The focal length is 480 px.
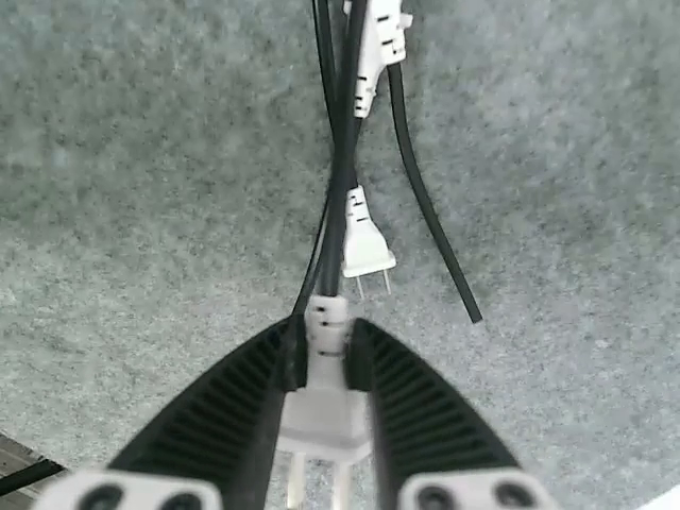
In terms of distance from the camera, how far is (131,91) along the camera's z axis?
183 millimetres

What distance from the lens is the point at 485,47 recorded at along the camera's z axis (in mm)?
190

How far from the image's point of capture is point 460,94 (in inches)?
7.75

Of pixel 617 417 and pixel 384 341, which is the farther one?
pixel 617 417

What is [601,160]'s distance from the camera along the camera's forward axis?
216 mm

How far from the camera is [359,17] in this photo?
0.170m

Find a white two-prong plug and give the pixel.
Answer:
[324,413]

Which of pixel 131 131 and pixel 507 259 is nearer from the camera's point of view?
pixel 131 131

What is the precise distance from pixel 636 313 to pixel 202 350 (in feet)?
0.751

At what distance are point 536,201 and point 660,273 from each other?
0.085 metres

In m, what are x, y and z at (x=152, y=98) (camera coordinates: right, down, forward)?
(-0.076, -0.061, 0.185)

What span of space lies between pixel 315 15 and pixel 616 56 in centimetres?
12.4

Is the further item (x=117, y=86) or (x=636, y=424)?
(x=636, y=424)

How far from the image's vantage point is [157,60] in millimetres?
179

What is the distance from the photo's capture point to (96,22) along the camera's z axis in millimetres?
172

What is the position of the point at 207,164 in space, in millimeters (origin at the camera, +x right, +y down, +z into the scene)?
(-59, -38, 198)

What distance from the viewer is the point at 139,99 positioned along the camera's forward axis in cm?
18.5

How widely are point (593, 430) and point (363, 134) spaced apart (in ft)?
0.767
